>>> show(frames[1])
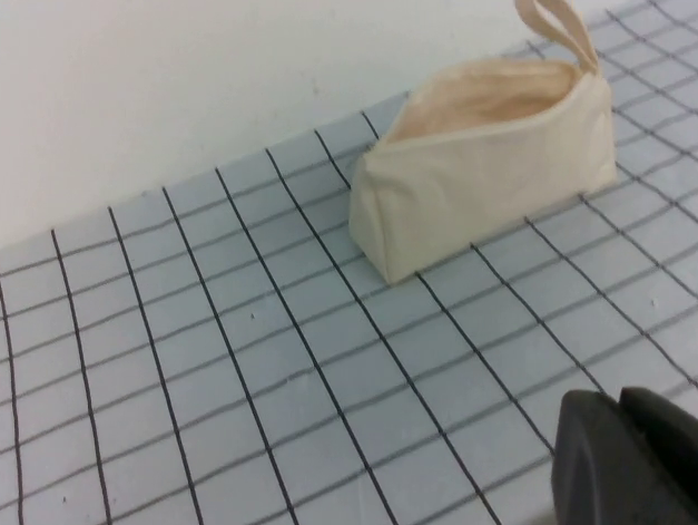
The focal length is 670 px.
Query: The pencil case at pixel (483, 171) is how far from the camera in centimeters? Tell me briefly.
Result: Looks like 44.2 centimeters.
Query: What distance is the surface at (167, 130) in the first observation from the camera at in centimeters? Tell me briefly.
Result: Around 57.1 centimeters.
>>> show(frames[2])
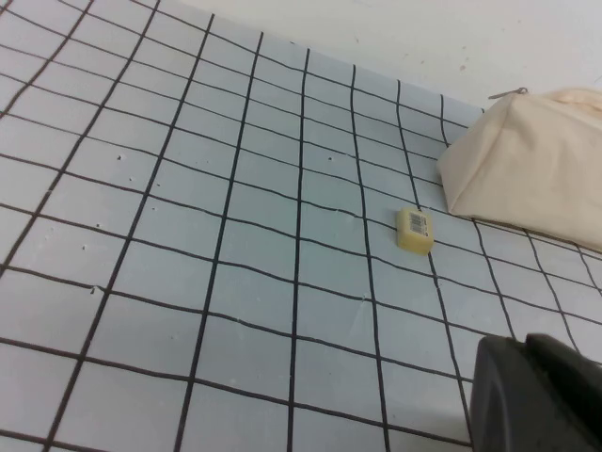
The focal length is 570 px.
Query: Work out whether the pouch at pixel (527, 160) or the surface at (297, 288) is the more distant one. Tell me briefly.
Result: The pouch at pixel (527, 160), by depth.
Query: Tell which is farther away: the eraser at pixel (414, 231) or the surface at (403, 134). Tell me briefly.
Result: The surface at (403, 134) is the farther one.
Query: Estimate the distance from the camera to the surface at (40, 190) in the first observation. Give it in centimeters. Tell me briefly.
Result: 55.3 centimeters or so.
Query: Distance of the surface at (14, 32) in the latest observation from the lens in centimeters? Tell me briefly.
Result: Roughly 42.3 centimeters.
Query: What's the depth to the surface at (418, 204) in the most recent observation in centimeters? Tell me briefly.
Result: 44.3 centimeters, roughly.
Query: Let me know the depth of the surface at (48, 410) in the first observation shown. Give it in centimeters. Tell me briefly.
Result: That's 45.2 centimeters.
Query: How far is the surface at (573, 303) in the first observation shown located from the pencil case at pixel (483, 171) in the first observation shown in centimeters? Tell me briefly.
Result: It's about 11.0 centimeters.
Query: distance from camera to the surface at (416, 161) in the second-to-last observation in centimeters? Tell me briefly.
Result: About 43.4 centimeters.
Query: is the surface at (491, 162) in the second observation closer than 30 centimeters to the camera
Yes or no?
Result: No.
